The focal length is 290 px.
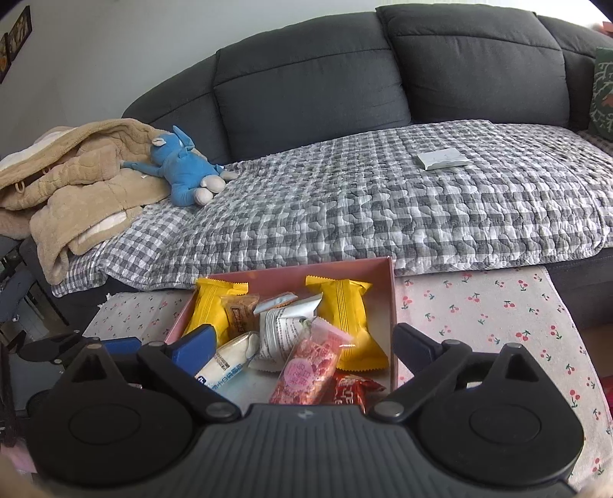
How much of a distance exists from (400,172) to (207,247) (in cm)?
33.4

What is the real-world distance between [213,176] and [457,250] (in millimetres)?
578

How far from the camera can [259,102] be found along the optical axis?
75.8 cm

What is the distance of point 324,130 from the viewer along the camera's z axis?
740 mm

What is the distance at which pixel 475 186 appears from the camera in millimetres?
331

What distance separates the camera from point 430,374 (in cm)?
7.0

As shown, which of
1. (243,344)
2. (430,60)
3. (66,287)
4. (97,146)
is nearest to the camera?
(243,344)

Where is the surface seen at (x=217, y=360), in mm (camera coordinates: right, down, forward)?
(-88, 102, 268)

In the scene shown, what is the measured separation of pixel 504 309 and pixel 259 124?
77.9cm

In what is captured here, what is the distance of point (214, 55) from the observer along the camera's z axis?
0.848 m

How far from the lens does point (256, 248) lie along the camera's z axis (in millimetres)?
414

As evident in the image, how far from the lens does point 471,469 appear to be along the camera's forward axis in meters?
0.034

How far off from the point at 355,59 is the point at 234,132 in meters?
0.438

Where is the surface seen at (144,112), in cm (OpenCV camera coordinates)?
(-64.1, -59.4, 90.3)

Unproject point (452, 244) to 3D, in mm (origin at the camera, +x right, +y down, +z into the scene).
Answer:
(179, -20, 311)

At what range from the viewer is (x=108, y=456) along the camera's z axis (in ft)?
0.112

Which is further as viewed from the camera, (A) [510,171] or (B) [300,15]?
(B) [300,15]

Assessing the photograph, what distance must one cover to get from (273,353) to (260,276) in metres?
0.124

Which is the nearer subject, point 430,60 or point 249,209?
point 249,209

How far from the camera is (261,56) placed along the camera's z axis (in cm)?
73.3

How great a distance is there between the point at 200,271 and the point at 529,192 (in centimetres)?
51.4

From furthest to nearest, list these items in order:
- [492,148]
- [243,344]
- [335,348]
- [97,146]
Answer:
[97,146], [492,148], [243,344], [335,348]

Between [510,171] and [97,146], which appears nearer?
[510,171]
